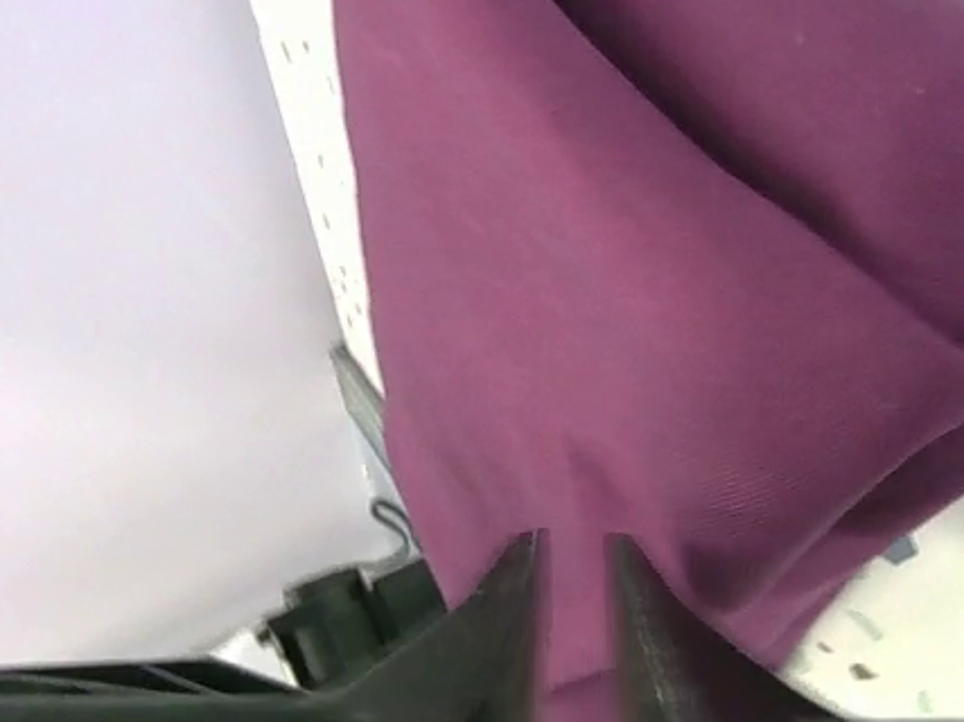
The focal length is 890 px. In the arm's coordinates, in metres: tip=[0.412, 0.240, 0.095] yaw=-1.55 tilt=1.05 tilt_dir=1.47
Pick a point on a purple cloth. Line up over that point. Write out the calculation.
Purple cloth: pixel (752, 247)
Going straight down, the gripper lands at: (938, 386)
Error right in the picture ≈ 0.007 m (as if seen from straight overhead; perspective puts the point's pixel left of the landing spot)
Error up in the picture ≈ 0.055 m
Picture right, in the arm's axes = (cos(yaw), sin(yaw)) = (cos(-1.55), sin(-1.55)) = (0.021, -1.000)
Picture up, in the arm's axes = (-sin(yaw), cos(yaw)) = (1.000, 0.021)
Move = error right × picture right + error up × picture up = 0.007 × (0.021, -1.000) + 0.055 × (1.000, 0.021) = (0.055, -0.006) m
Goal = tip + move = (0.412, 0.240) + (0.055, -0.006) = (0.467, 0.234) m
Length of the move = √(0.055² + (-0.006)²) = 0.055 m
Lined up before moving (within 0.02 m)? 0.055 ≥ 0.02, so no
